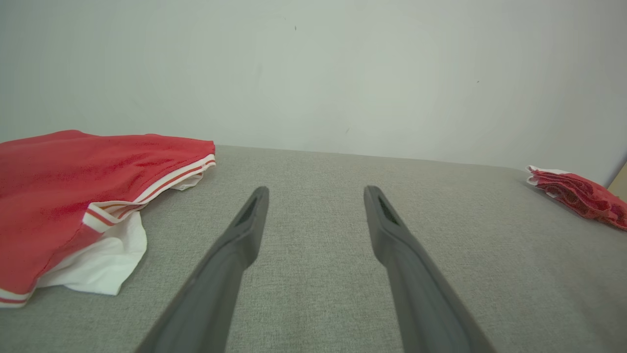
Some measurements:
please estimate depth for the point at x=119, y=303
The camera is 0.174 meters from the point at x=119, y=303.

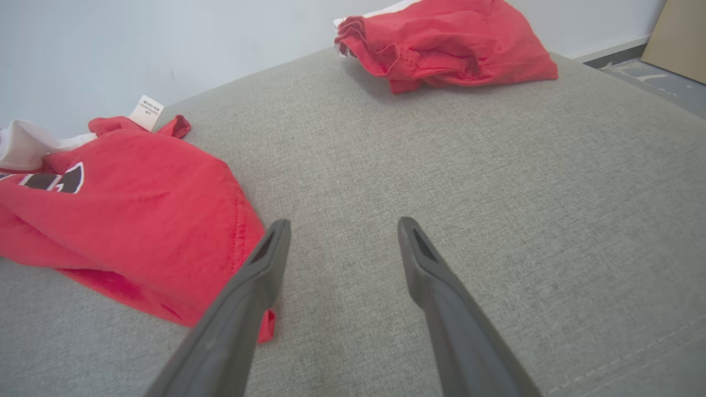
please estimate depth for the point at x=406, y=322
The camera is 0.125 meters from the point at x=406, y=322.

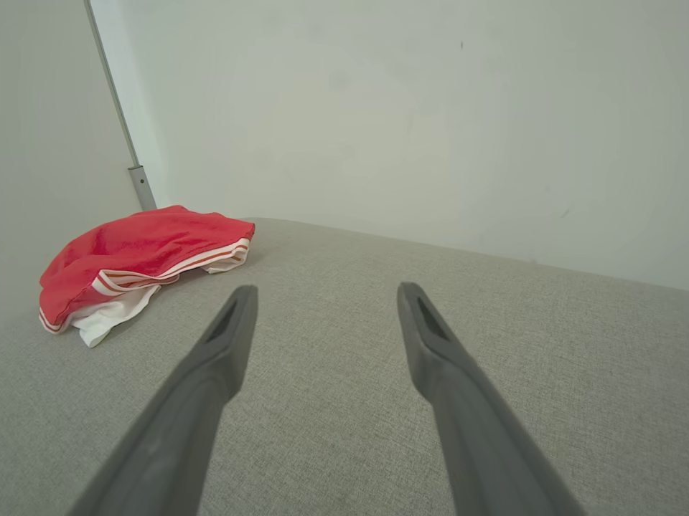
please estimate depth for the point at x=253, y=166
The camera is 0.875 meters from the point at x=253, y=166.

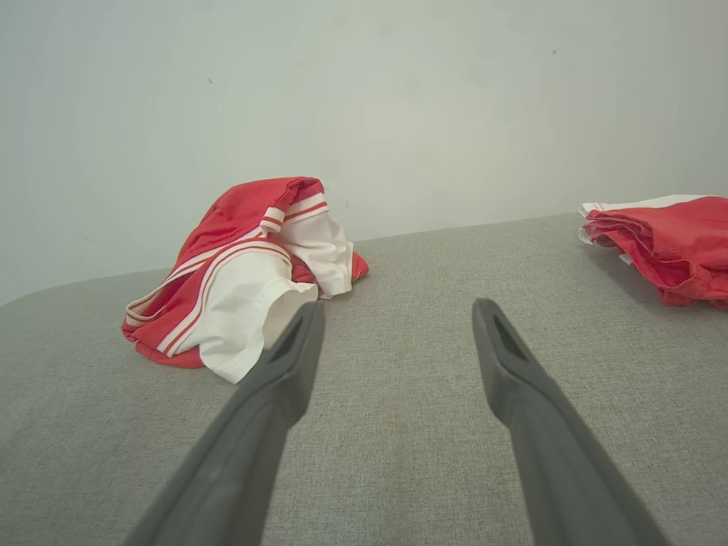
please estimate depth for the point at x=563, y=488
The camera is 0.054 meters from the point at x=563, y=488.

